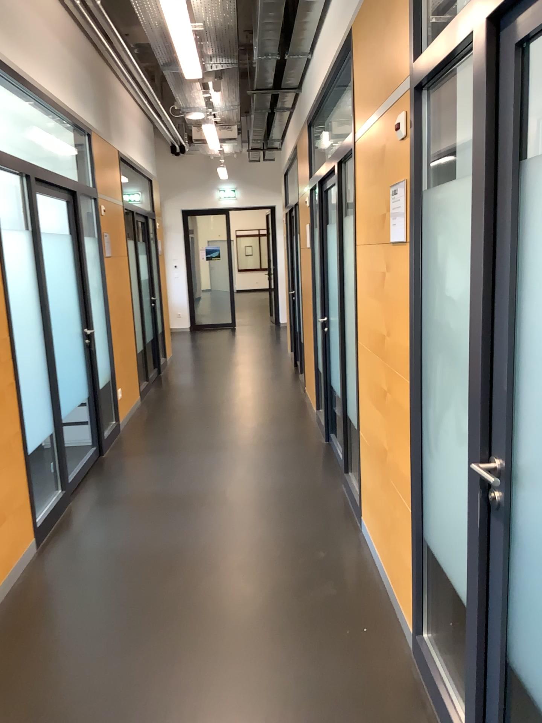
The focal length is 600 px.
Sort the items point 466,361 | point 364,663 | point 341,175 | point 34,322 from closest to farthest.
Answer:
point 466,361 < point 364,663 < point 34,322 < point 341,175

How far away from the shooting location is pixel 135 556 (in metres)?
3.16

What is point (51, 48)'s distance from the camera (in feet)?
13.1

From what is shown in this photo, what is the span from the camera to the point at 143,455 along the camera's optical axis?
15.6 ft

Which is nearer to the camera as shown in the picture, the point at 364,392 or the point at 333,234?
the point at 364,392

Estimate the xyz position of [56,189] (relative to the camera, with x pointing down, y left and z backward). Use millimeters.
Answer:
(-1110, 1442, -4066)

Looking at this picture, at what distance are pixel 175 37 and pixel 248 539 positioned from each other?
313 cm

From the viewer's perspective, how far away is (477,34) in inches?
55.1

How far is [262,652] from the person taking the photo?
2.36m

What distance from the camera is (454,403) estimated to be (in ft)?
5.88

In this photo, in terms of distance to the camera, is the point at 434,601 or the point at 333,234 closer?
the point at 434,601

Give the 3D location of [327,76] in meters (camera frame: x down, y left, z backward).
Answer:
(-1.85, -0.38, -4.01)

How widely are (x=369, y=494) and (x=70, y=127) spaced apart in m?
3.31

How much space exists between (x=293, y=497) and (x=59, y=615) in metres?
1.61

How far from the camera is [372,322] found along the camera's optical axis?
2838 millimetres

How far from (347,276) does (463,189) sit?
86.1 inches

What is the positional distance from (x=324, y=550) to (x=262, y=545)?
34 centimetres

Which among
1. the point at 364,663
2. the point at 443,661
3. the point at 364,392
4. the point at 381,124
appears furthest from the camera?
the point at 364,392

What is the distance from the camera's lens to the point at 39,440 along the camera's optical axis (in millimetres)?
3334

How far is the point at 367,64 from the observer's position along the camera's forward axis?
2.54 metres

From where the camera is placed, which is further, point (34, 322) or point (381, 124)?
point (34, 322)

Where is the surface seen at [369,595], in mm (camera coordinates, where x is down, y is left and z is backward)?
(1087, -448, -2699)

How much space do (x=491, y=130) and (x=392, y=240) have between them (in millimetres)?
933
